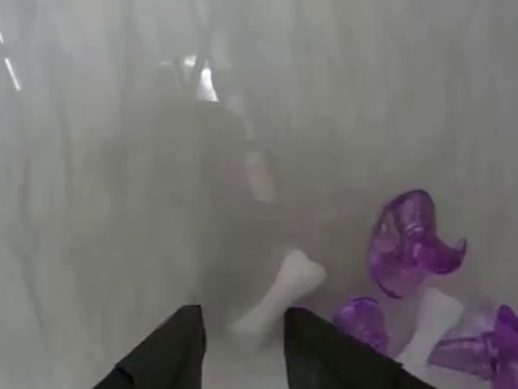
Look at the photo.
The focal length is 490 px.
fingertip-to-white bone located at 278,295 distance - 1.1 cm
